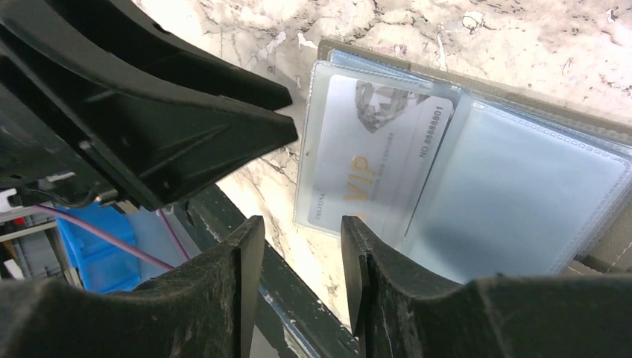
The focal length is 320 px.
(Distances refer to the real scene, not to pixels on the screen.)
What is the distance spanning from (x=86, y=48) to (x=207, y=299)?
11.2 cm

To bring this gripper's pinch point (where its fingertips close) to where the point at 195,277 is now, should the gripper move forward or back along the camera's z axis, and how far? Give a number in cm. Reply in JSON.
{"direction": "back", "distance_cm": 7.2}

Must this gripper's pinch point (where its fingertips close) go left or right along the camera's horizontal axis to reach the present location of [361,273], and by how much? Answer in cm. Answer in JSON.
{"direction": "right", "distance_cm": 1.9}

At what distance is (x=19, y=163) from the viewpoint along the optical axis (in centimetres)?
15.1

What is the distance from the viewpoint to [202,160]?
0.546ft

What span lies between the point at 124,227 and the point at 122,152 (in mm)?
672

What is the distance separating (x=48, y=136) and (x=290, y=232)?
16.9 cm

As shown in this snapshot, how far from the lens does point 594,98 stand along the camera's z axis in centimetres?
10.7

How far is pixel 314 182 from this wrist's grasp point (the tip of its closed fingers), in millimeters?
31

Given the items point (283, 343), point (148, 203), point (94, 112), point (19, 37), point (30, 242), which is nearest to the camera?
point (19, 37)

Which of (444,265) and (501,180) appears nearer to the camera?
(501,180)

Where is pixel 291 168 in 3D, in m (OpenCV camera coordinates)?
(-0.020, -0.009, 0.238)

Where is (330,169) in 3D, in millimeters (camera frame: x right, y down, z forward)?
(6, -6, 166)

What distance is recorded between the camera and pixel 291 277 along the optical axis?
283mm

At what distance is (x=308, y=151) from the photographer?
0.541 ft

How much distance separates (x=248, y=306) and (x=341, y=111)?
9.0 centimetres

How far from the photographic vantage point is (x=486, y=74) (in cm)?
12.8

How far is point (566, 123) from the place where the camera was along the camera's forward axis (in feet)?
0.374

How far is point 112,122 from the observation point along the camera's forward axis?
138 mm

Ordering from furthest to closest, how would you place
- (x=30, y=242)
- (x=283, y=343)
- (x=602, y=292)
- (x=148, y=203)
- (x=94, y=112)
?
1. (x=30, y=242)
2. (x=283, y=343)
3. (x=148, y=203)
4. (x=94, y=112)
5. (x=602, y=292)

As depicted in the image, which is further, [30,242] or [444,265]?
[30,242]

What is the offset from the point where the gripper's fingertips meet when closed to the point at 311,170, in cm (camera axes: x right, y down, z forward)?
(0.3, -2.4, 2.1)

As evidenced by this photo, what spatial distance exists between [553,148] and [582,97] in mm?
21

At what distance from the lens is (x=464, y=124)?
0.127 metres

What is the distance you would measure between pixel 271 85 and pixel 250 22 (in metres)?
0.067

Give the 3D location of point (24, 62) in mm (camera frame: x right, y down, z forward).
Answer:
(-101, -41, 110)

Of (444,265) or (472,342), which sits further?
(444,265)
